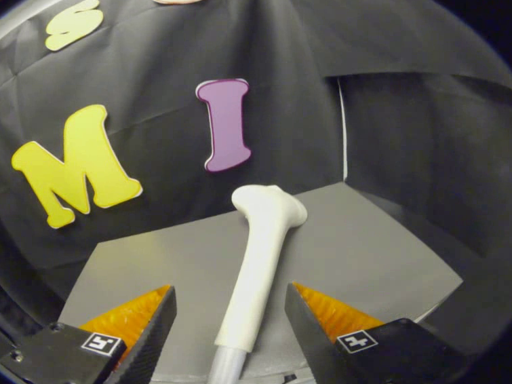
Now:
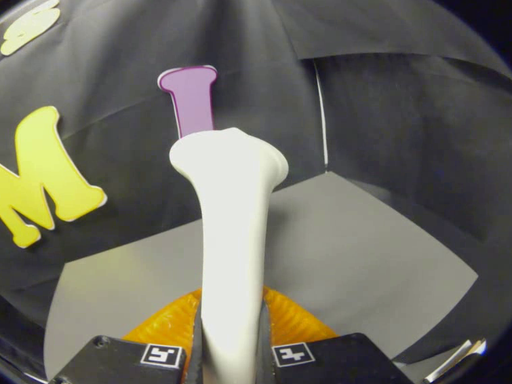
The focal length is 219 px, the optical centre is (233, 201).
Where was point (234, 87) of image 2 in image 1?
[263, 101]
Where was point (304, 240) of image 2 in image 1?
[307, 237]
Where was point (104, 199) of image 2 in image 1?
[140, 190]
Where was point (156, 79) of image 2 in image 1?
[194, 88]
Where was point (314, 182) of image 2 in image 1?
[329, 192]
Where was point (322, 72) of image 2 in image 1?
[345, 88]
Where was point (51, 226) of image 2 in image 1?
[86, 211]
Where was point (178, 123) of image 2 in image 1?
[212, 132]
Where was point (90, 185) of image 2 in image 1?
[129, 178]
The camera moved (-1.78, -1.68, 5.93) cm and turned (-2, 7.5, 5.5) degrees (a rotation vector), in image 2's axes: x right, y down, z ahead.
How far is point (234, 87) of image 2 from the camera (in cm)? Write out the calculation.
Same point in image 1: (263, 101)
Lens distortion: too large to triangulate
Depth ≈ 48.4 cm
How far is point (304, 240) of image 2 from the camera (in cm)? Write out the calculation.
Same point in image 1: (307, 237)
Lens distortion: too large to triangulate
Depth ≈ 27.5 cm
